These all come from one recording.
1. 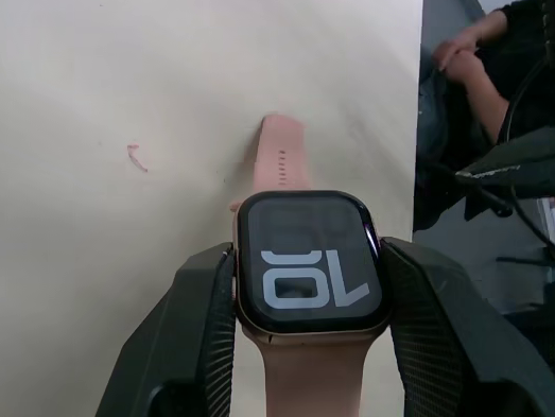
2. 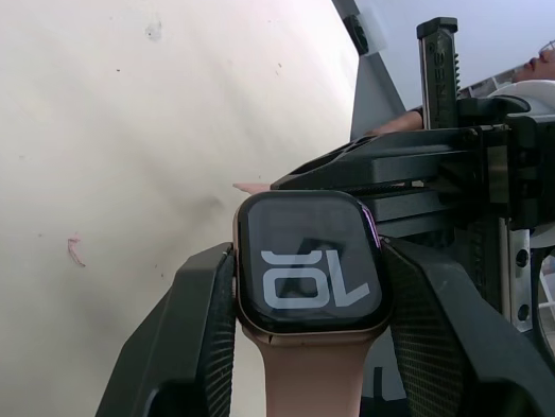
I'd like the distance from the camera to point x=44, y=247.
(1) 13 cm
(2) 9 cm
1
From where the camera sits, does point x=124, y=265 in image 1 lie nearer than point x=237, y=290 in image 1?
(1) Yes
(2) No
2
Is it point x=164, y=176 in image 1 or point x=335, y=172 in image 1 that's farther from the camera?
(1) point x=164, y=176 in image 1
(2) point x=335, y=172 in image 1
2
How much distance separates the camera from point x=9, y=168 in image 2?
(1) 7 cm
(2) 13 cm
2
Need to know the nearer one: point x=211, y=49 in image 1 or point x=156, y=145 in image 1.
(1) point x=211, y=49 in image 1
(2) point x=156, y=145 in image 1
2
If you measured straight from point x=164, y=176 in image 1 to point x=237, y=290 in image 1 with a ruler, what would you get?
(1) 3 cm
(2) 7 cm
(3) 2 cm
2
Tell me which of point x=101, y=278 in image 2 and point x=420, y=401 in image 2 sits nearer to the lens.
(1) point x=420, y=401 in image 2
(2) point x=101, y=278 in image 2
1
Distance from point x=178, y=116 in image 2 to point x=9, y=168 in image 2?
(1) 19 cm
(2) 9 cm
2
